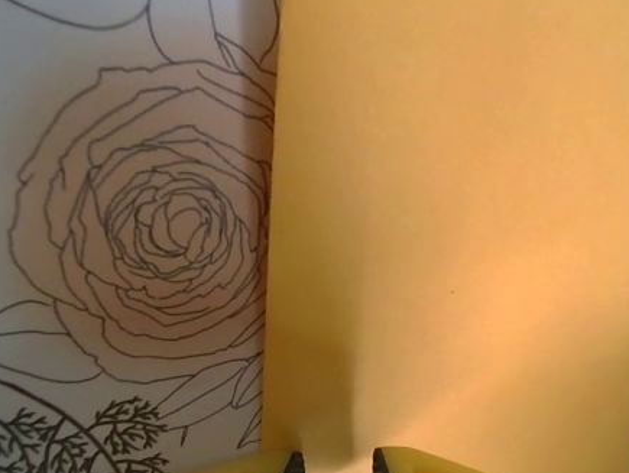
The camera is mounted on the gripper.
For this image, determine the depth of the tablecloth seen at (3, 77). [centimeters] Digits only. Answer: 5.7
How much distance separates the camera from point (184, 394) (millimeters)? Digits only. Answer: 77
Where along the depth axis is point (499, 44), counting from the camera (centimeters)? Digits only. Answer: 8.1
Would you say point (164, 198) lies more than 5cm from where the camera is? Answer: yes
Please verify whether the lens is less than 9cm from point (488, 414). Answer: no
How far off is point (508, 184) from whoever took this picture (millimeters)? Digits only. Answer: 91
